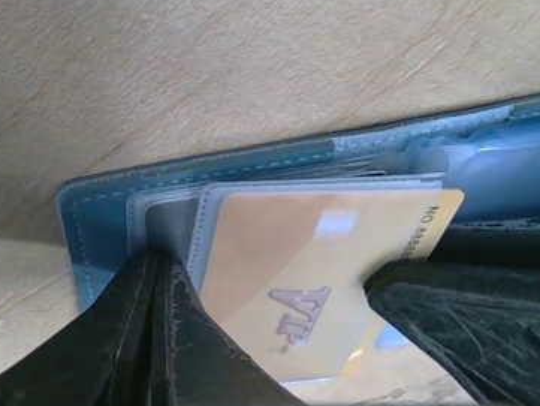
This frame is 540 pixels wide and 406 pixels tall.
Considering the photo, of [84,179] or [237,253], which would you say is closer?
[84,179]

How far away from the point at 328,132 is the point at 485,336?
6.2cm

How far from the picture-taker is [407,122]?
14.4 centimetres

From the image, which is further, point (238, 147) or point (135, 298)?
point (238, 147)

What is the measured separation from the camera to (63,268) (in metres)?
0.145

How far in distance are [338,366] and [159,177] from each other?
10.3 centimetres

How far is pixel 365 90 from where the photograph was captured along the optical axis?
5.18 inches

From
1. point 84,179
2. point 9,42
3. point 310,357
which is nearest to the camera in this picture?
point 9,42

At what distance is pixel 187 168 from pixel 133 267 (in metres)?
0.023

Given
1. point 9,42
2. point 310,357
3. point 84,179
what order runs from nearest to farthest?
point 9,42 → point 84,179 → point 310,357

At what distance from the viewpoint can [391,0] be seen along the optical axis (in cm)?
11.5

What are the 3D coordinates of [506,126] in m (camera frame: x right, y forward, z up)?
(0.054, 0.155, 0.018)

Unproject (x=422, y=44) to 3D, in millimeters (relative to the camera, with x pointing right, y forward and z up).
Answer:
(29, 126, 31)

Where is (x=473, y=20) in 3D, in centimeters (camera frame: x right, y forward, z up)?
(3.8, 12.6, 3.5)

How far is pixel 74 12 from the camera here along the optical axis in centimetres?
9.4

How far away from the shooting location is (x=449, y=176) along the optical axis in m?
0.157

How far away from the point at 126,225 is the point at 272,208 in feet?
0.105

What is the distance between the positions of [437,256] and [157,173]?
78 millimetres

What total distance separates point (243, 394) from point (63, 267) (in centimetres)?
8.3

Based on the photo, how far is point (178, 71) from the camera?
110 mm

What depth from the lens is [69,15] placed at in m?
0.094

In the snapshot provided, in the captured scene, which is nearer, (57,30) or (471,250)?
(57,30)

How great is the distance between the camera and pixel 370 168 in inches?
5.84
